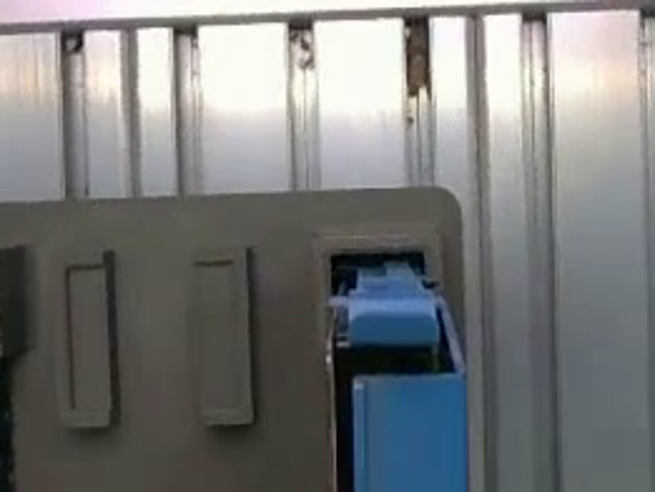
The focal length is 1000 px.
Tell me the distance from the viewpoint to the surface at x=28, y=460. No need to be exact.

About 14 inches.

Tell me how much more distant the surface at x=332, y=179 is than the disk @ x=410, y=427. No need to be exact.

About 6 inches.

Measure how far the surface at x=447, y=61 and the surface at x=186, y=297 are from each other. No need to be exact.

About 5 inches.

Could you estimate how far the surface at x=186, y=297 is from the camera? No need to be exact.

About 13 inches.

what depth is the surface at x=447, y=61 at
No need to be exact.

About 13 inches.

Please report the distance between the lens and the surface at x=202, y=342. No need to be exact.

About 13 inches.

